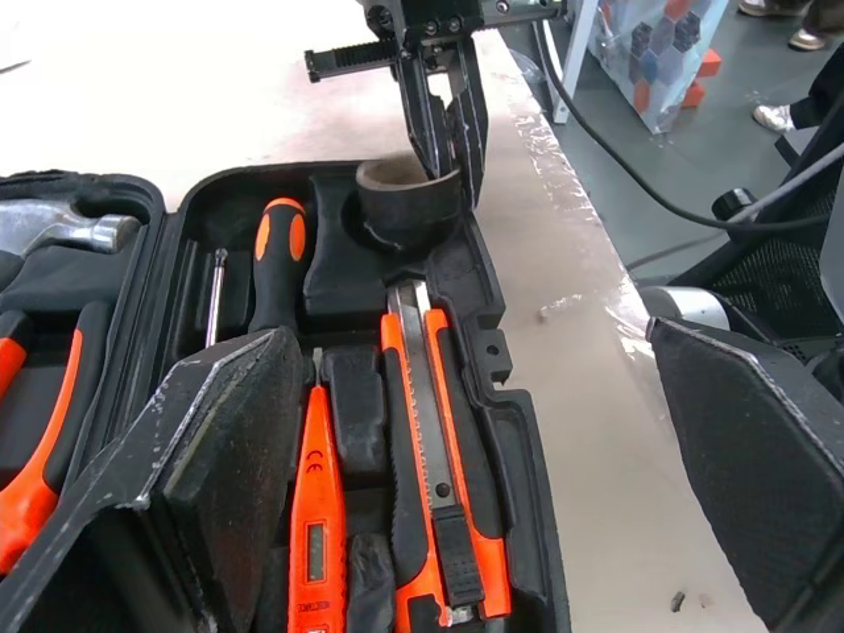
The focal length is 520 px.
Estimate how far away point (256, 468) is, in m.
0.07
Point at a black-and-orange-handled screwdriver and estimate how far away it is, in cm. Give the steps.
Pixel: (280, 267)
Edge pixels: (253, 264), (307, 267)
Size in pixels = sqrt((307 - 253)^2 + (267 - 264)^2) = 54 px
Actual size ≈ 2.3 cm
Distance = focal length * actual size / size in pixels = 520 * 2.3 / 54 = 22.1 cm
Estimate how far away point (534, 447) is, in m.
0.18
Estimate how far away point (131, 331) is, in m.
0.20
